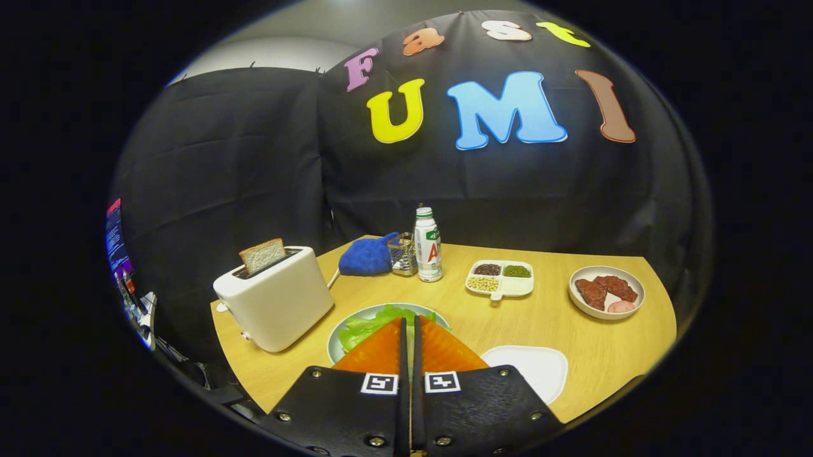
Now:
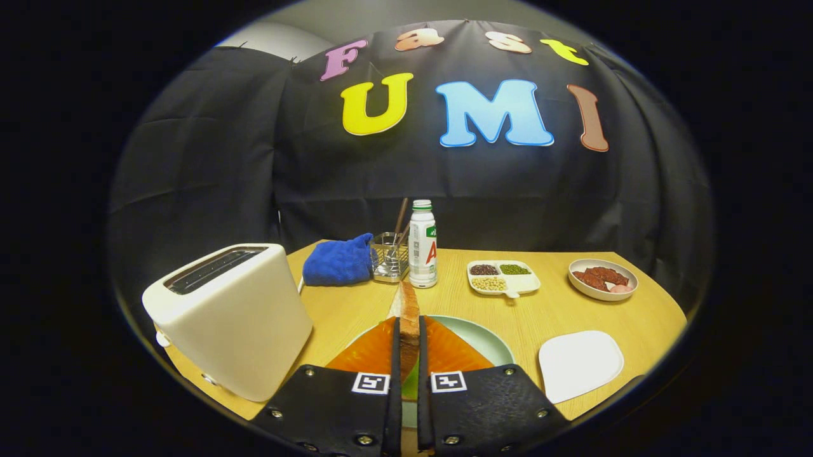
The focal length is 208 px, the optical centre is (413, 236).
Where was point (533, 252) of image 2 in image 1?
[551, 253]
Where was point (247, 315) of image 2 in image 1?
[281, 293]
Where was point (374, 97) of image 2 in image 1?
[394, 106]
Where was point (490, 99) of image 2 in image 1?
[498, 96]
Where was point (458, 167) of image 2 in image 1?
[474, 169]
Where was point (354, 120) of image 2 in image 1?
[382, 129]
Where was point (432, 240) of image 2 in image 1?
[432, 242]
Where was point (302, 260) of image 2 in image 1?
[339, 255]
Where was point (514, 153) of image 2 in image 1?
[527, 152]
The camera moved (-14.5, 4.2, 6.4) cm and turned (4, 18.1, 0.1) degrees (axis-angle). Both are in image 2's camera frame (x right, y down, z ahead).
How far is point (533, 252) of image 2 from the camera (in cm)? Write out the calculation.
Same point in image 1: (551, 253)
Lens distortion: too large to triangulate
Estimated depth ≈ 59.5 cm
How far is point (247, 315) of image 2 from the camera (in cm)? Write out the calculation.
Same point in image 1: (281, 293)
Lens distortion: too large to triangulate
Estimated depth ≈ 13.4 cm
